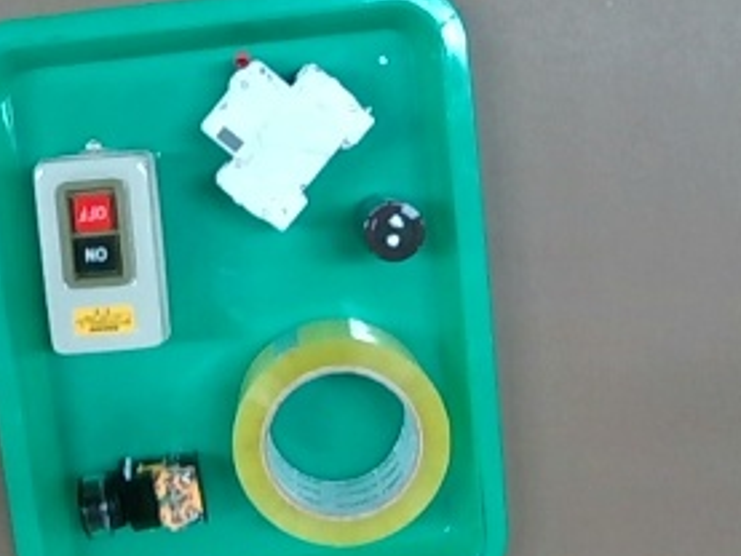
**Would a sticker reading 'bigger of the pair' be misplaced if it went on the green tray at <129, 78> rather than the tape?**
no

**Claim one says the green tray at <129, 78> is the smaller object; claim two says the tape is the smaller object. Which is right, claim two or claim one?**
claim two

